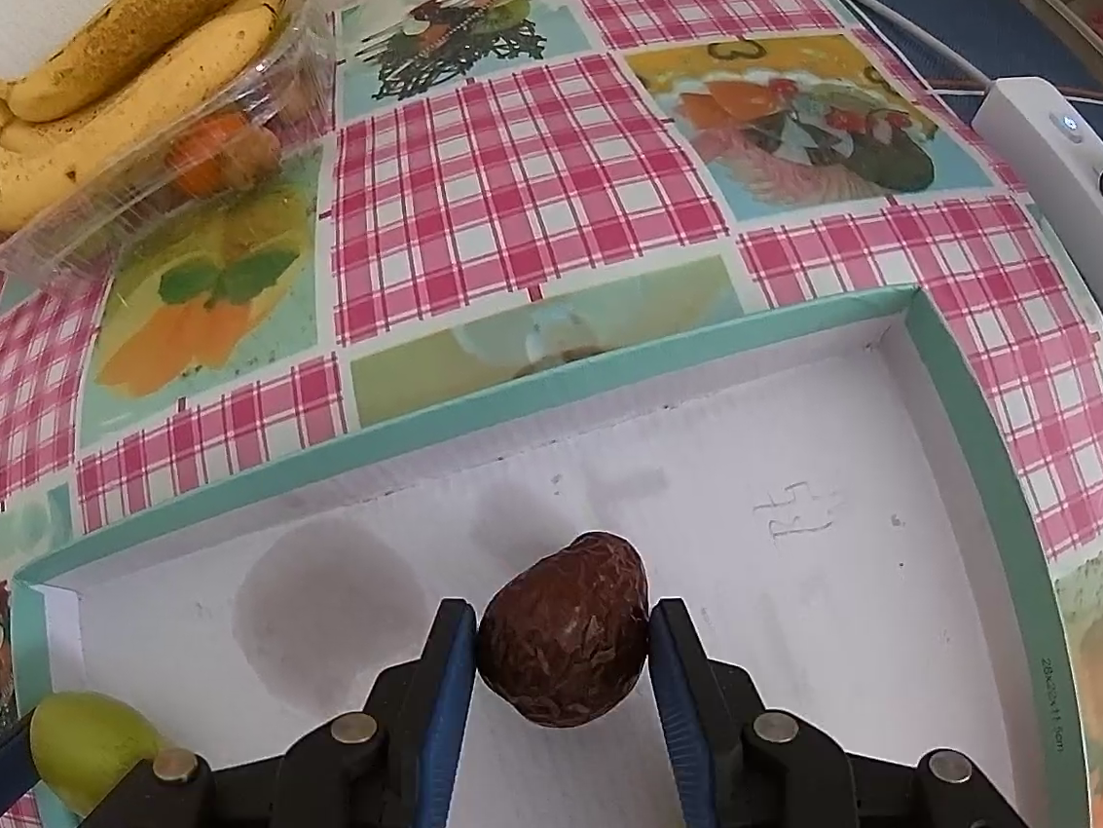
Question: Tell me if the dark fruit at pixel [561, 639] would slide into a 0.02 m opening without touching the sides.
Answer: No.

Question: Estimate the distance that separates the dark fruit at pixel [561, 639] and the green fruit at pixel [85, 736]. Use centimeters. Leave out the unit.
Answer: 14.1

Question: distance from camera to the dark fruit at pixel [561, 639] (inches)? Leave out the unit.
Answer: 4.4

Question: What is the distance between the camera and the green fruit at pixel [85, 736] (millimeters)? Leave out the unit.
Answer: 116

